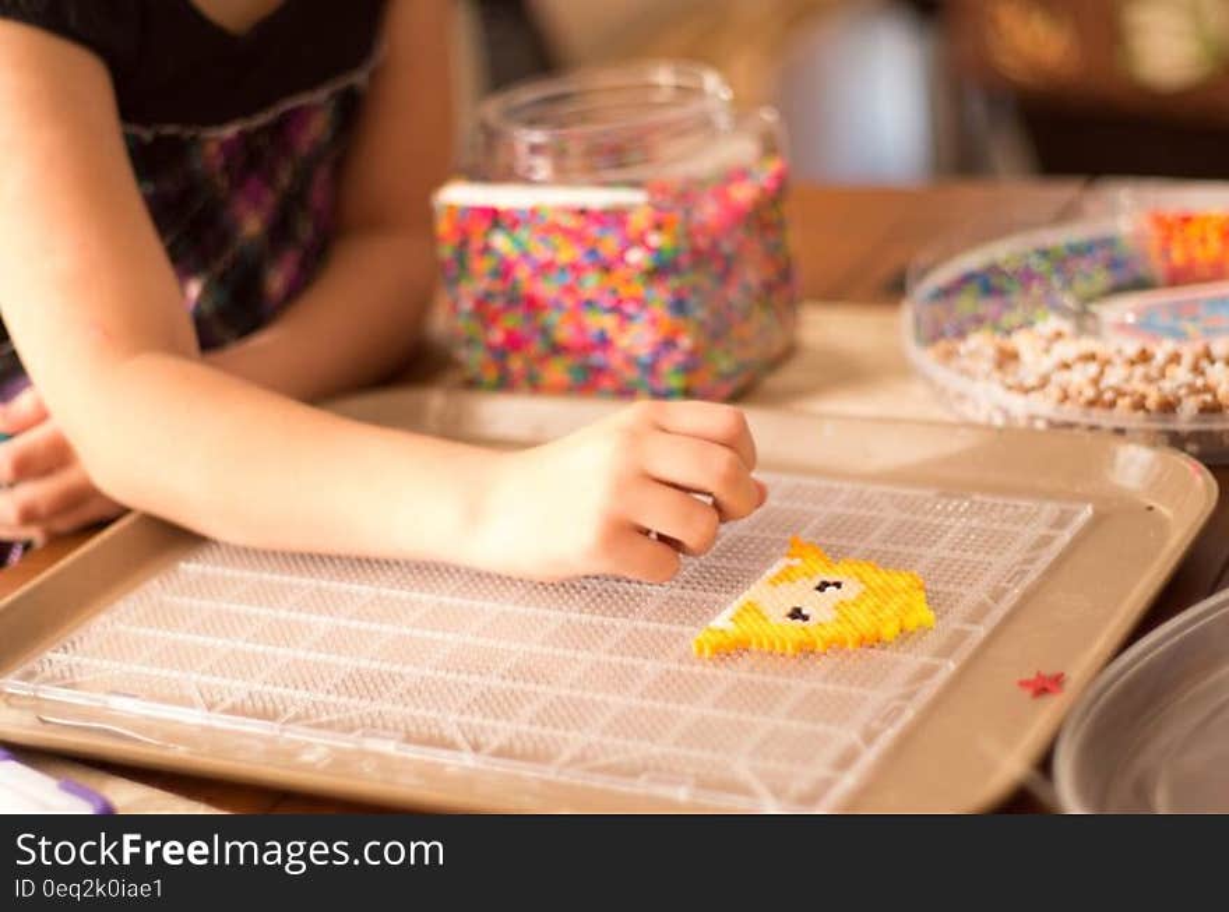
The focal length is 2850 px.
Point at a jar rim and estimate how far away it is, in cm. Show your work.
Location: (609, 80)
Opposite edges: (478, 113), (726, 83)
Apparent span = √((726 − 478)² + (113 − 83)²) = 250 px
Physical span ≈ 11.6 cm
Depth = focal length × physical span ÷ apparent span = 2850 × 11.6 ÷ 250 = 132.2 cm
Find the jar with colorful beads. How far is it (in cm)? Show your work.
Location: (619, 238)
Opposite edges: (443, 266), (781, 212)
Apparent span = √((781 − 443)² + (266 − 212)²) = 342 px
Physical span ≈ 14.8 cm
Depth = focal length × physical span ÷ apparent span = 2850 × 14.8 ÷ 342 = 123.3 cm
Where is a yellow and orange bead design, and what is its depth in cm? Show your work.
Location: (817, 606)
Opposite edges: (697, 637), (923, 592)
Apparent span = √((923 − 697)² + (637 − 592)²) = 230 px
Physical span ≈ 8.1 cm
Depth = focal length × physical span ÷ apparent span = 2850 × 8.1 ÷ 230 = 100.4 cm
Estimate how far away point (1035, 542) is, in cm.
104.0
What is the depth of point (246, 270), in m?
1.308
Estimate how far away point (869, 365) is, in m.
1.265
